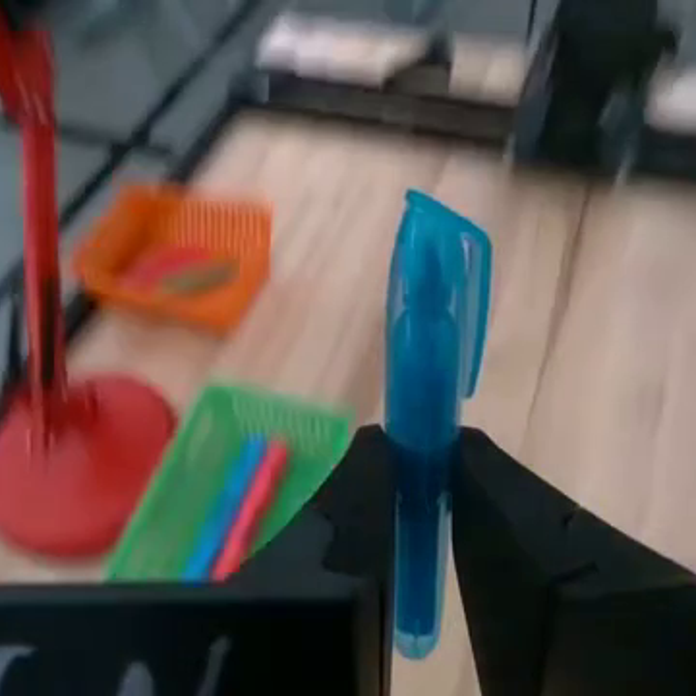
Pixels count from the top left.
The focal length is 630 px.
How far does the camera sit from the orange bin? [cm] Answer in a sentence.
=> The photo places the orange bin at a depth of 59.4 cm.
Can you estimate how wide the orange bin actually is? [cm] Answer in a sentence.
=> From the image, the width of the orange bin is estimated at 15.8 cm.
Say how far the orange bin @ (159, 221) is from the blue marker @ (443, 248). [cm] Answer in a sentence.
=> The distance separating the orange bin @ (159, 221) and the blue marker @ (443, 248) is roughly 55.6 cm.
